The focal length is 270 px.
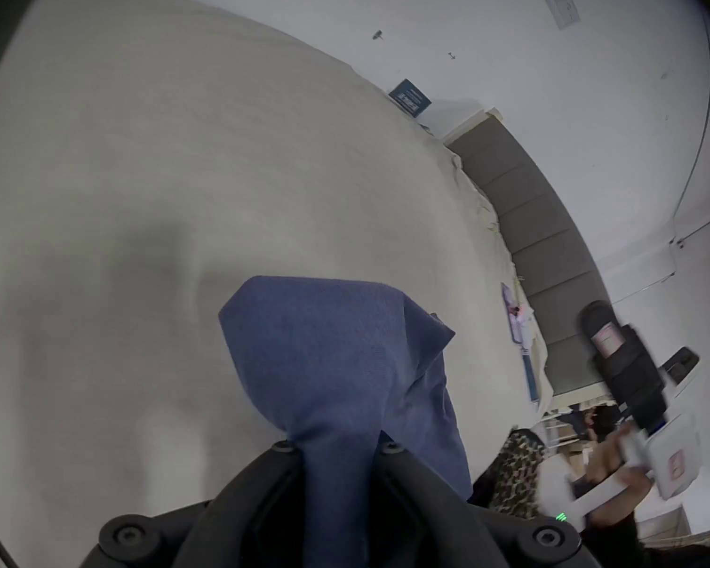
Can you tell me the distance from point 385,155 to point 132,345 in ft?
1.60

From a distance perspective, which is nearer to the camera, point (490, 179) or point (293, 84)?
point (293, 84)

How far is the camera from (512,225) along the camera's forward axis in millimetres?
840

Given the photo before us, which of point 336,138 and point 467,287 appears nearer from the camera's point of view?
point 336,138

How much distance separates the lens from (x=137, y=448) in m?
0.09

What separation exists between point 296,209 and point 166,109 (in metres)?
0.17

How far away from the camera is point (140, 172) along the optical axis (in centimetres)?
14.4

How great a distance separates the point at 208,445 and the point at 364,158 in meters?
0.42

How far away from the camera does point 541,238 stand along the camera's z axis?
2.485 ft

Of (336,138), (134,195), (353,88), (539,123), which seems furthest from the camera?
(539,123)

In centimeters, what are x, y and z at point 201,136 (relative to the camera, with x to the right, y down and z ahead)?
(-13.6, -14.0, 19.5)

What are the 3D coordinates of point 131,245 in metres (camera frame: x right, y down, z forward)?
(-0.136, -0.028, 0.126)

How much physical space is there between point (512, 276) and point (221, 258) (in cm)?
83.7

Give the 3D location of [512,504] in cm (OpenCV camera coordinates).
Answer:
(29.9, 38.9, 31.5)

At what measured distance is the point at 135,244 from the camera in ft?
0.42

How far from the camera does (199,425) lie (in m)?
0.12

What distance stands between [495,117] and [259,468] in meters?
1.38

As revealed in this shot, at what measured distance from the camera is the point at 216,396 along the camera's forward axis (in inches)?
5.15

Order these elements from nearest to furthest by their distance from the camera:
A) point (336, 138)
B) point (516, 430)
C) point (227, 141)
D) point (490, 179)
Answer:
1. point (227, 141)
2. point (336, 138)
3. point (516, 430)
4. point (490, 179)

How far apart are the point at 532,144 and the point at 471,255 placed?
1277 mm

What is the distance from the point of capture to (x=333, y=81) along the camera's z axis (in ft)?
1.74

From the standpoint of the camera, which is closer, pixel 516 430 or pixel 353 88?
pixel 516 430

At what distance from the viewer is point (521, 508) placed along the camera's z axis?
0.30 metres
